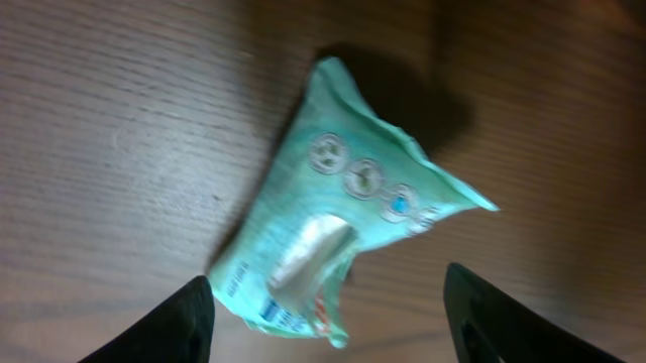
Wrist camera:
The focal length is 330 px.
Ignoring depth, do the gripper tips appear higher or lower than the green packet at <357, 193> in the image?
The gripper tips are lower in the image.
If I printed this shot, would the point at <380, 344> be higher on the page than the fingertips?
No.
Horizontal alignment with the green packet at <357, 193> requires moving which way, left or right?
That's right.
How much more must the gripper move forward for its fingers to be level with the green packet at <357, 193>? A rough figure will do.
3 cm.
